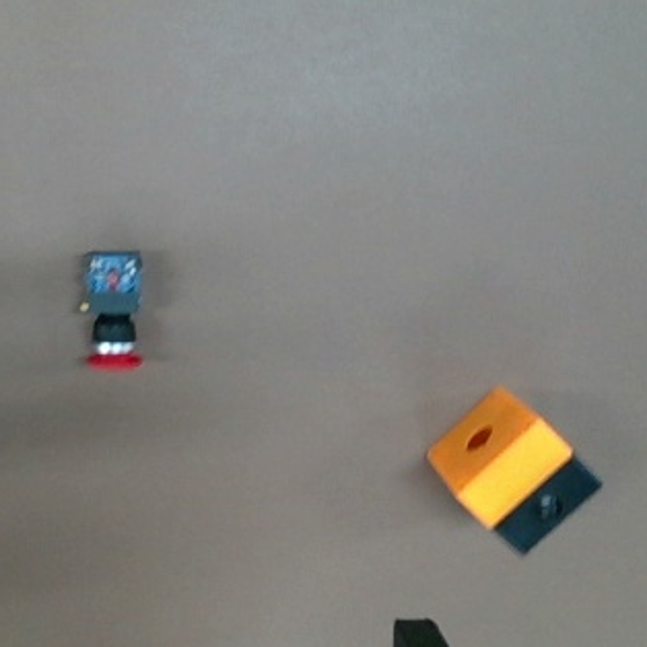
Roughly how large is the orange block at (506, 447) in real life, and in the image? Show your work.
Physical span: about 7.2 cm
Edges: (455, 496), (539, 417)
Span in pixels = sqrt((539 - 455)^2 + (496 - 417)^2) = 115 px
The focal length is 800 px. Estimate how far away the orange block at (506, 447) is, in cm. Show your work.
Distance = focal length * physical span / span in pixels = 800 * 7.2 / 115 = 50.1 cm
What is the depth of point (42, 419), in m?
0.571
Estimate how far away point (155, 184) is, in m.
0.532
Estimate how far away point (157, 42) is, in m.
0.511
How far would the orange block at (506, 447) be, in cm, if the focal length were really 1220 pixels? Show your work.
Distance = focal length * physical span / span in pixels = 1220 * 7.2 / 115 = 76.4 cm
